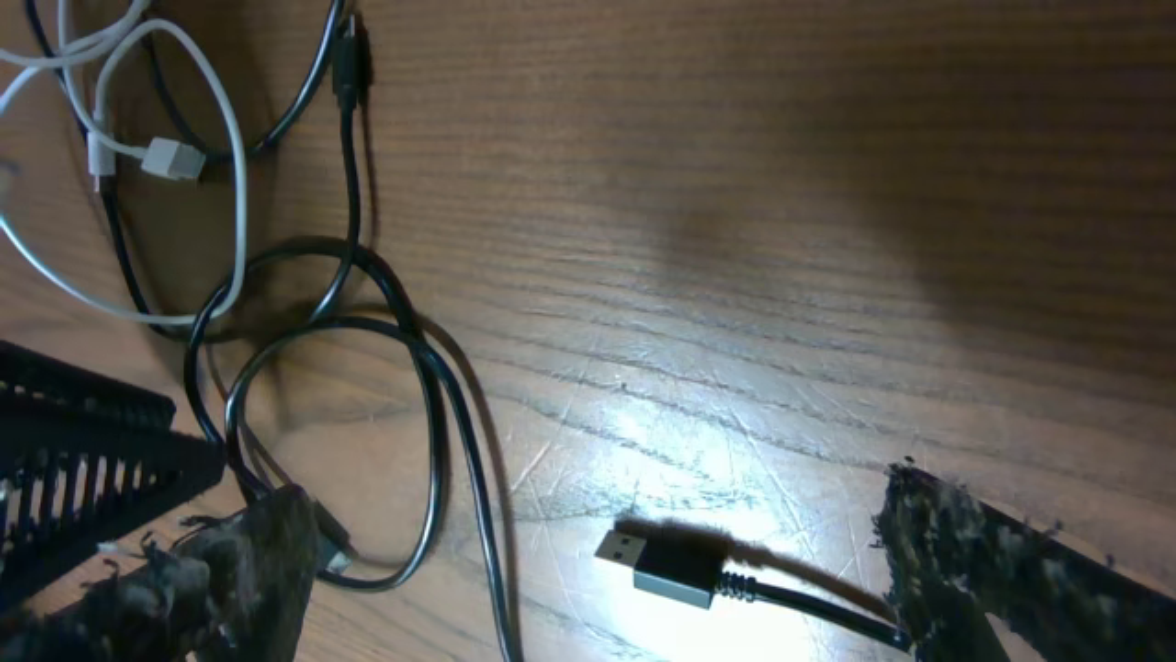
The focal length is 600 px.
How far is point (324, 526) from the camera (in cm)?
22.4
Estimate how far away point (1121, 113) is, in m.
0.114
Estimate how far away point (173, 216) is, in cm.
23.2
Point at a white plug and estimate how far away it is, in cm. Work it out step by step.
Position in the image: (173, 159)
Opposite edges: (147, 152), (201, 170)
Span in the image = √((201 − 147)² + (170 − 152)²) = 57 px
True span ≈ 2.2 cm
Depth = focal length × true span / span in the image = 600 × 2.2 / 57 = 23.2 cm
